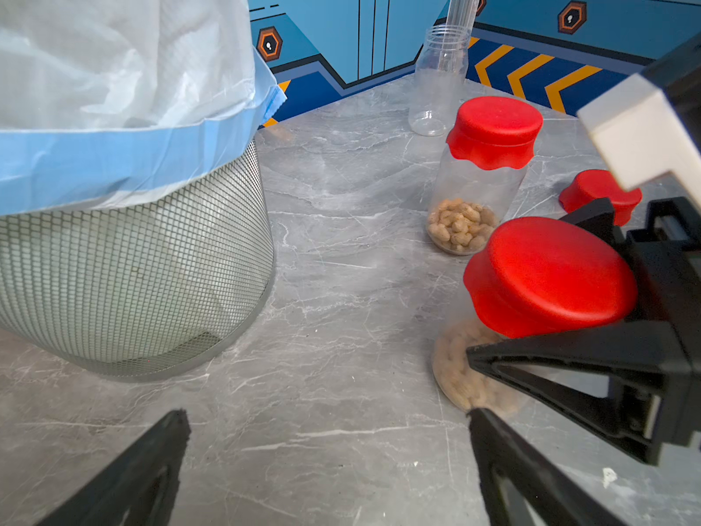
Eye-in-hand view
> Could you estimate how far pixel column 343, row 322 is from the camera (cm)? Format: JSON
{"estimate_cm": 28.0}
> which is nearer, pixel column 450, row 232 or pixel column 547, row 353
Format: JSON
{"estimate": "pixel column 547, row 353"}
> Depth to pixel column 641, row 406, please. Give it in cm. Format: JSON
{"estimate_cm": 13.9}
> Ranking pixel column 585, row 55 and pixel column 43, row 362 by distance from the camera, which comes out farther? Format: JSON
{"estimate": "pixel column 585, row 55"}
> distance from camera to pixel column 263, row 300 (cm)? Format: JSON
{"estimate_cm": 27.9}
